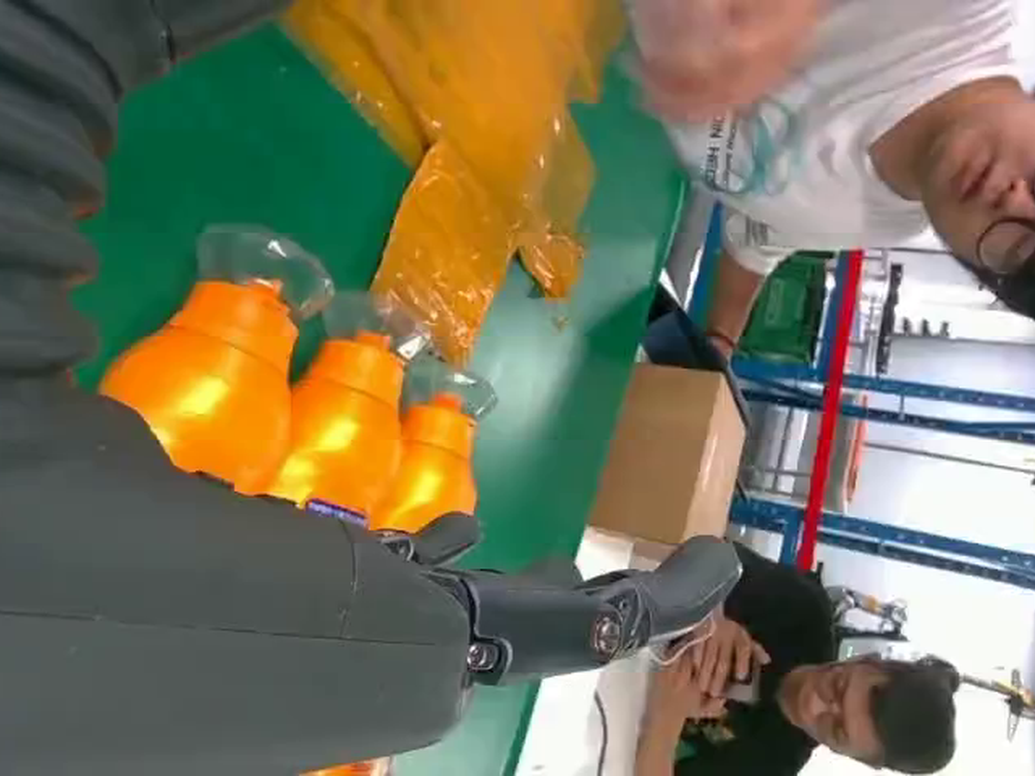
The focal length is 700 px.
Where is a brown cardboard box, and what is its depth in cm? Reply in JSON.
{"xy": [668, 477], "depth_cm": 84.7}
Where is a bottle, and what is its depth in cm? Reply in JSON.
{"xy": [201, 379], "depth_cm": 29.7}
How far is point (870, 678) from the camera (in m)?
1.207
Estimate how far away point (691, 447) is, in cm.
85.1
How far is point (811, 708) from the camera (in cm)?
125.8
